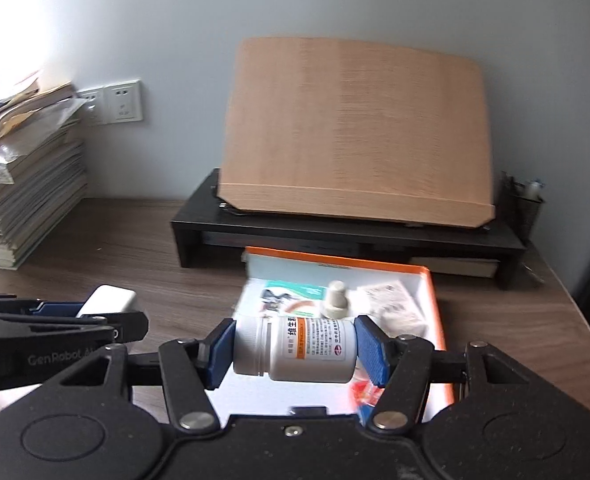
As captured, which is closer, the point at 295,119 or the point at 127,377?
the point at 127,377

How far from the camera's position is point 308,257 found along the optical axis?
1.328 ft

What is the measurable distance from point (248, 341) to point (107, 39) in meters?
0.652

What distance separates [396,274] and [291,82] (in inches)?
11.79

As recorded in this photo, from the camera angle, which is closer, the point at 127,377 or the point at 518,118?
the point at 127,377

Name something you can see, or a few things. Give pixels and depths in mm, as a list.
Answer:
- white pill bottle (295, 349): 126 mm
- printed box (290, 294): 365 mm
- small dropper bottle (336, 298): 313 mm

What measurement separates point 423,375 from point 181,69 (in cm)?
59.8

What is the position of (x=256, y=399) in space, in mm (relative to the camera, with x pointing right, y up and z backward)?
(-36, -150, -287)

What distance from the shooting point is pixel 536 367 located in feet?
0.981

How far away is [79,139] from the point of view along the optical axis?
0.584m

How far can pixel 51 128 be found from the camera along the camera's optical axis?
430mm

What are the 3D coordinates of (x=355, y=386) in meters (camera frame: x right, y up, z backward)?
(0.056, -0.134, -0.279)

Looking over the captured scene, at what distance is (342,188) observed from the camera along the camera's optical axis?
0.427 metres

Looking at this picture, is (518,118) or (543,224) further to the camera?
(543,224)

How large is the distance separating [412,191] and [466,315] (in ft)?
0.587

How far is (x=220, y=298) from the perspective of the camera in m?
0.404

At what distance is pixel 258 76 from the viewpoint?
1.437 feet

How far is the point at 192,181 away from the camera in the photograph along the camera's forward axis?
622 millimetres
